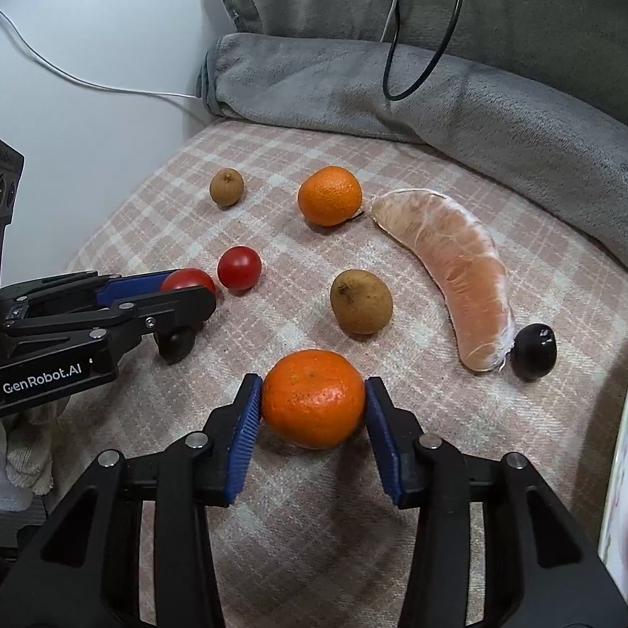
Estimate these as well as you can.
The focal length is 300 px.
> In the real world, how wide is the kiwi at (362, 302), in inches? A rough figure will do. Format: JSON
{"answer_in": 1}
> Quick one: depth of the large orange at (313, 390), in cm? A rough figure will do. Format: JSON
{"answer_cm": 10}
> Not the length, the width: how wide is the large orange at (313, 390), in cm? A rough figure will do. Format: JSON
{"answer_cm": 4}
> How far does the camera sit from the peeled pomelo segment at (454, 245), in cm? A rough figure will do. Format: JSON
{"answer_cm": 13}
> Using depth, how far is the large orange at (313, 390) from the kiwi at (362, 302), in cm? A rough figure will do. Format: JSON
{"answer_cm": 4}
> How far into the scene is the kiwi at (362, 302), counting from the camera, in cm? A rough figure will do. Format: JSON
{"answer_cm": 12}
